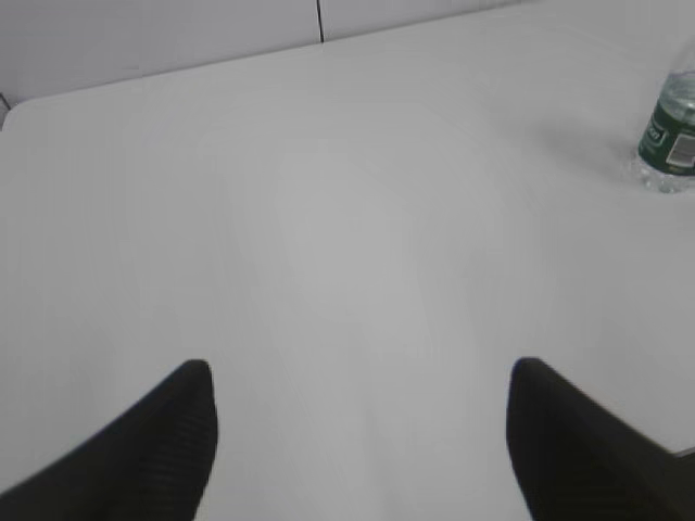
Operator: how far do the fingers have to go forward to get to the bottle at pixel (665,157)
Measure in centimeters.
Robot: 34.2 cm
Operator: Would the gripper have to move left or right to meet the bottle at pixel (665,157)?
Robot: right
